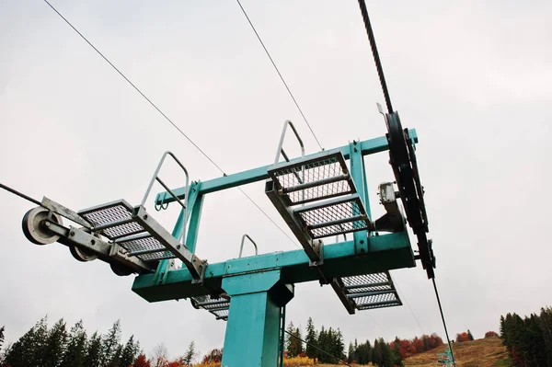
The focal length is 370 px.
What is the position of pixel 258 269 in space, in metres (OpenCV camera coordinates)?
(-0.27, 1.28, 5.57)

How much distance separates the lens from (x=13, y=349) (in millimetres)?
60312

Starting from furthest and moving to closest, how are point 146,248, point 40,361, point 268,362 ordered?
point 40,361 → point 146,248 → point 268,362

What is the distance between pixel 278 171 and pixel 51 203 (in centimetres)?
318

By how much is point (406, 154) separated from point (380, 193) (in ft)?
2.86

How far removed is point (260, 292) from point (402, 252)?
2.02 metres

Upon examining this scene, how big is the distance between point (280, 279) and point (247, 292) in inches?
20.5

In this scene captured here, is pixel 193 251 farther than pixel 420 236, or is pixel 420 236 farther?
pixel 193 251

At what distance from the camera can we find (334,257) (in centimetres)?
513

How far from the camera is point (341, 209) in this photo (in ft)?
14.6

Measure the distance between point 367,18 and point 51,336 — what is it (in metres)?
73.6

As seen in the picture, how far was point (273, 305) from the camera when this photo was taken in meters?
5.40

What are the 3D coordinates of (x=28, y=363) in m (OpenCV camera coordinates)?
(-38.36, 27.90, 57.53)

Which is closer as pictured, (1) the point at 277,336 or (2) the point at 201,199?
(1) the point at 277,336

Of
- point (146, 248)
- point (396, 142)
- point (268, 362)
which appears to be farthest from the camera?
point (146, 248)

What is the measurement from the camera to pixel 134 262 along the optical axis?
5883 mm

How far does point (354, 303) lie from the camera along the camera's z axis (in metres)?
6.48

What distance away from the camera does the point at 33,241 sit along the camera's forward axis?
15.3 feet

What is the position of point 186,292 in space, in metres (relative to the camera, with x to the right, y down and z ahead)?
(-1.50, 1.81, 6.21)

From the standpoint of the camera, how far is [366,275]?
5.71 m

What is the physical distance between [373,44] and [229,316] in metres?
4.03

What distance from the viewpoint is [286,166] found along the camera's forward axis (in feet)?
13.3

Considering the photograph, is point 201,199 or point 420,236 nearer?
point 420,236
